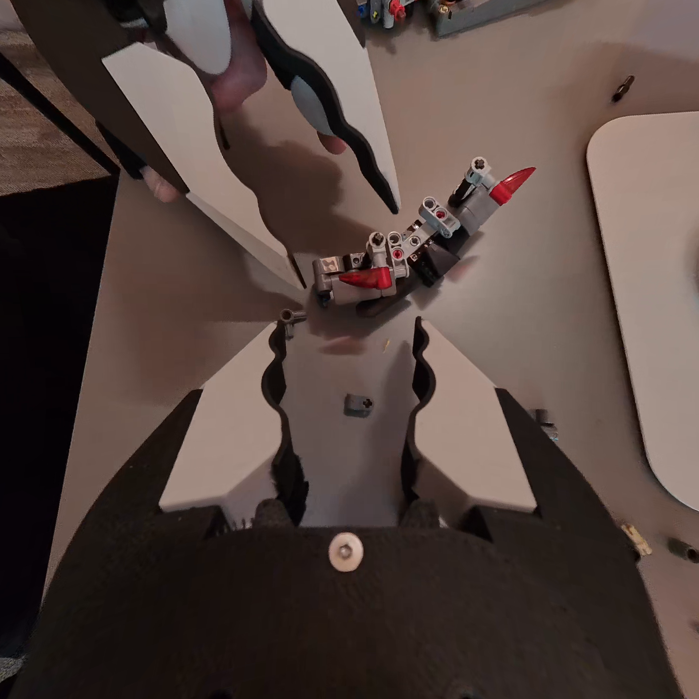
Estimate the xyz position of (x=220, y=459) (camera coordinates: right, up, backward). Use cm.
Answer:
(-3.0, -2.6, -6.9)

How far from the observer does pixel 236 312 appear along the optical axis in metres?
0.176

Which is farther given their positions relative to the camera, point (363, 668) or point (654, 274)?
point (654, 274)

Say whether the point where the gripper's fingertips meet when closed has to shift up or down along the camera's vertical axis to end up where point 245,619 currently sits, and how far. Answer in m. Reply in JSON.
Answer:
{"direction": "down", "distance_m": 0.054}

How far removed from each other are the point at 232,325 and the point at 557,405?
18.6 cm

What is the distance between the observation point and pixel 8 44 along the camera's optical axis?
1271mm

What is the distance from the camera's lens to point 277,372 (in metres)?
0.103

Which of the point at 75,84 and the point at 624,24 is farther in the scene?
the point at 624,24

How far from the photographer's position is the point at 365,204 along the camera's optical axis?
18.5cm

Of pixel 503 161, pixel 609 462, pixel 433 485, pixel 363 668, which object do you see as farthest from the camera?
pixel 503 161

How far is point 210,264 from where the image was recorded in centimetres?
18.2

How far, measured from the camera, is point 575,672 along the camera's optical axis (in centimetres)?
3.8

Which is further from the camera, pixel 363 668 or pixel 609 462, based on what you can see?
pixel 609 462

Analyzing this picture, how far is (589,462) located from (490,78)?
0.807 ft

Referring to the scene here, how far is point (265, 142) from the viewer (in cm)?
19.7

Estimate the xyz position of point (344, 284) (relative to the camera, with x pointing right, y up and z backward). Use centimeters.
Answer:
(-0.3, 3.2, -14.3)

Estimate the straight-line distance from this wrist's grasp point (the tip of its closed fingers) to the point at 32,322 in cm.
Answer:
20.7

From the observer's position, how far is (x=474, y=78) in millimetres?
197

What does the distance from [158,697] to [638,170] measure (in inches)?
11.11

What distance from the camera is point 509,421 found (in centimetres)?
7.9

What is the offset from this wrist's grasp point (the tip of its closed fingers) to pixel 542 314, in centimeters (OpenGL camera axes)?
(10.9, 0.5, -1.3)

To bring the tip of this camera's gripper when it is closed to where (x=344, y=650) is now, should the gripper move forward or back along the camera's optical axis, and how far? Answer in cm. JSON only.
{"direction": "back", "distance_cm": 11.3}

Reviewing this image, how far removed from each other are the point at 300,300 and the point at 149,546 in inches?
5.44

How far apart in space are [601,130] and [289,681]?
0.921ft

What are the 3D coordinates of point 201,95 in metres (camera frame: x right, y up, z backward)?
(-0.054, 0.092, -0.106)

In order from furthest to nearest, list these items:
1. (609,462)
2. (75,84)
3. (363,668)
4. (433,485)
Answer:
(609,462)
(75,84)
(433,485)
(363,668)

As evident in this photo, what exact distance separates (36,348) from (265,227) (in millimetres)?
178
